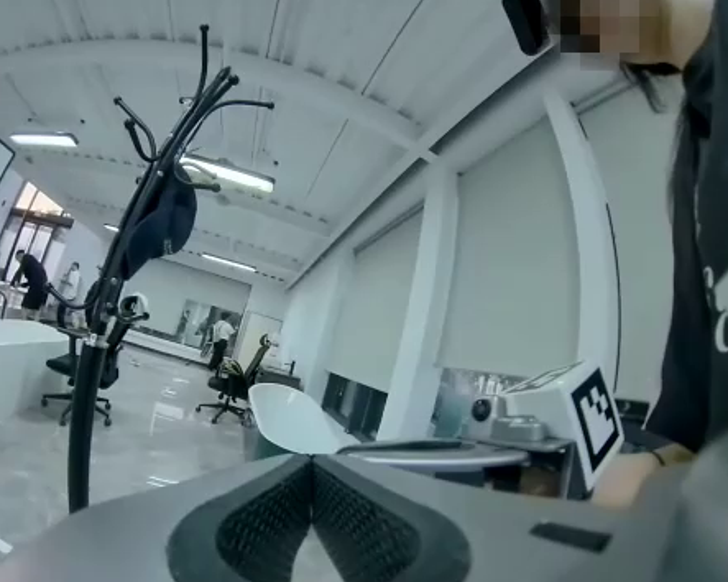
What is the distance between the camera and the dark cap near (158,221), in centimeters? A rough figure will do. 40 cm.
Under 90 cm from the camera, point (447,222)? No.
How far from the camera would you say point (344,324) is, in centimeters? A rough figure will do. 300 cm.
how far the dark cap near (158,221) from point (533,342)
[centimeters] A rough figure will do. 136 cm.
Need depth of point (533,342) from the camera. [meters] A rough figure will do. 1.02 m.
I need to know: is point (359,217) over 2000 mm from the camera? Yes.
